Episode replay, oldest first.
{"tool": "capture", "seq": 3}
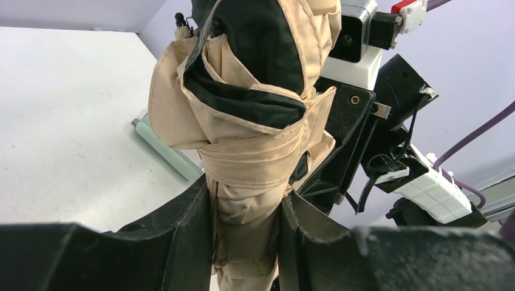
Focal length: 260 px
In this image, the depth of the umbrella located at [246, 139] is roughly 3.4 inches.
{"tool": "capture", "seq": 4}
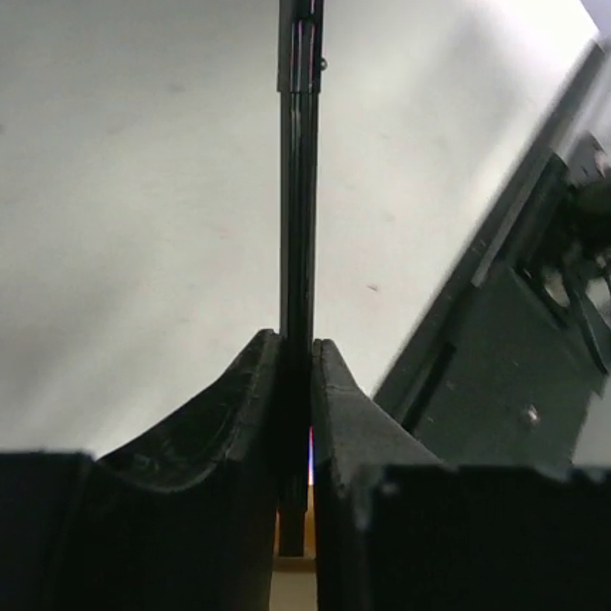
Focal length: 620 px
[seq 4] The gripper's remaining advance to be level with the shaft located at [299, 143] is 0.4 inches.
